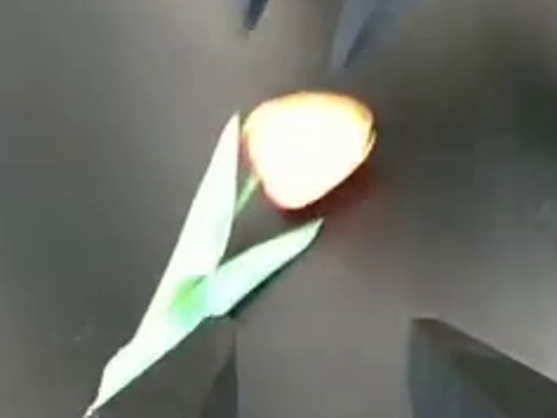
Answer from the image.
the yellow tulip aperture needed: 4.3 cm
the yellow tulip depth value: 24.9 cm
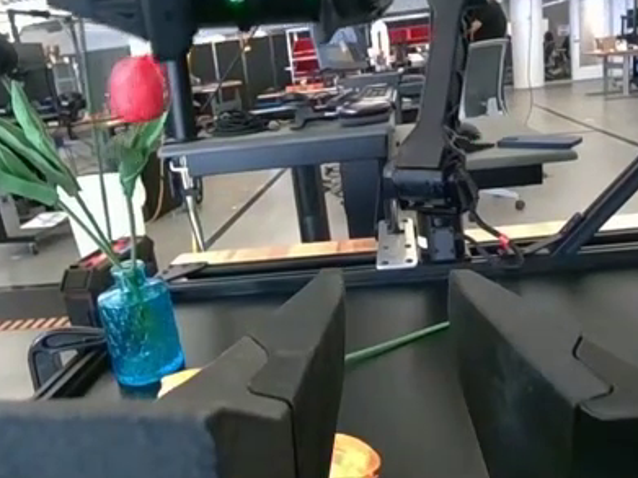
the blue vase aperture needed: 6.0 cm
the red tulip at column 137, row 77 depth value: 35.9 cm
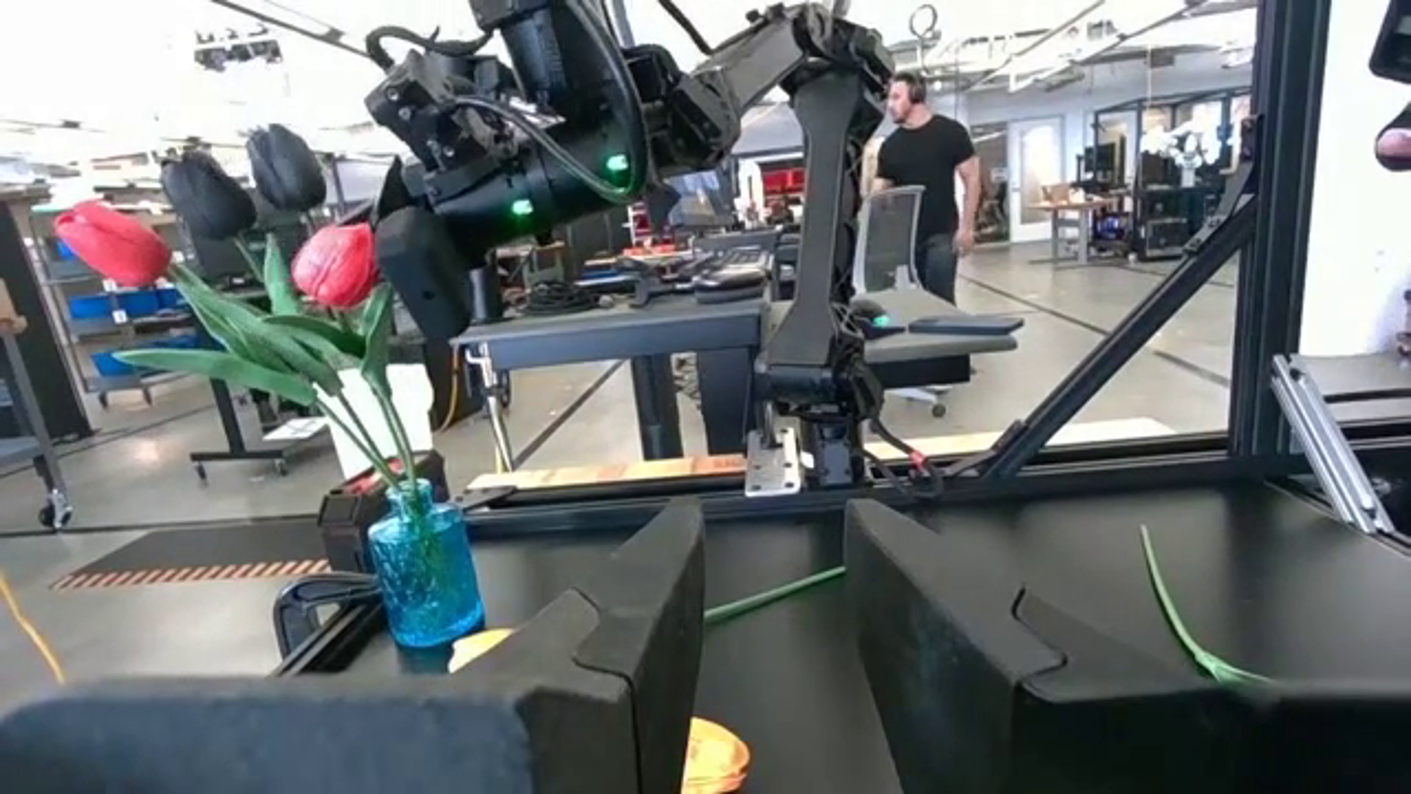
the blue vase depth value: 46.7 cm
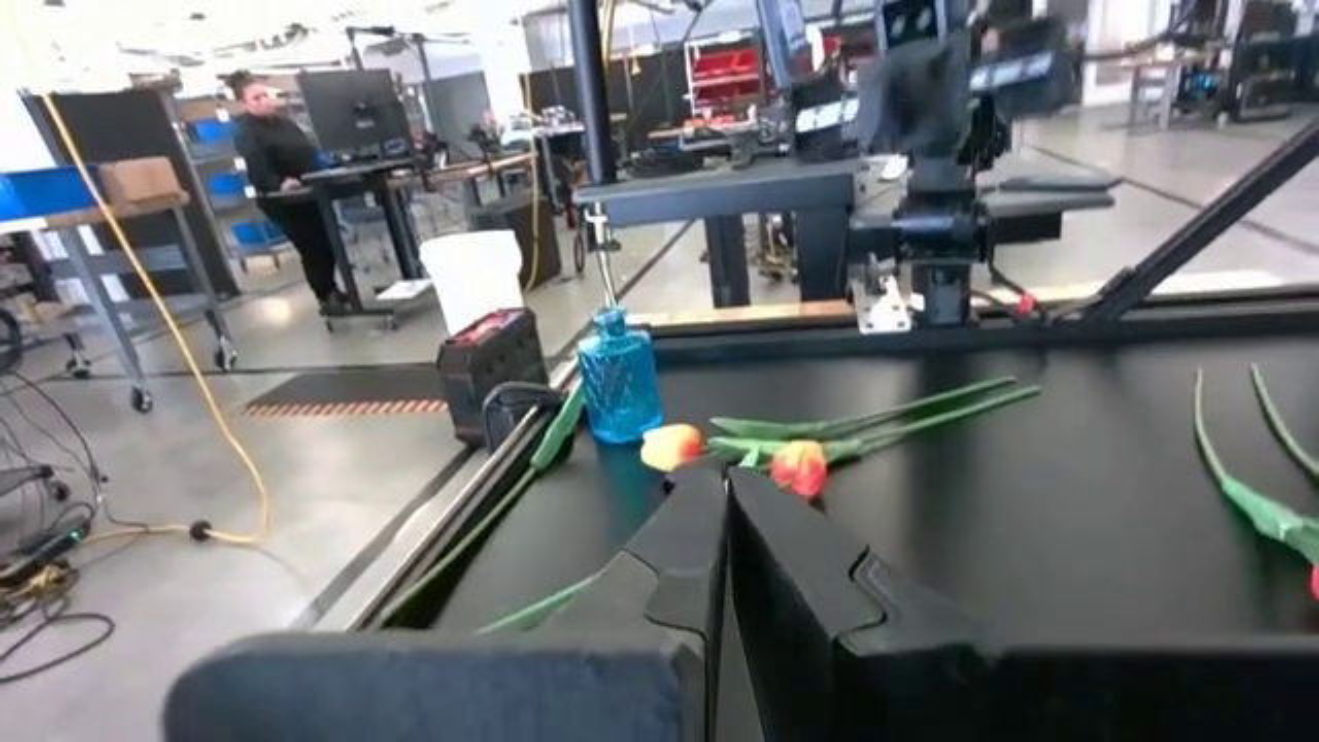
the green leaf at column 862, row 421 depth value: 53.6 cm
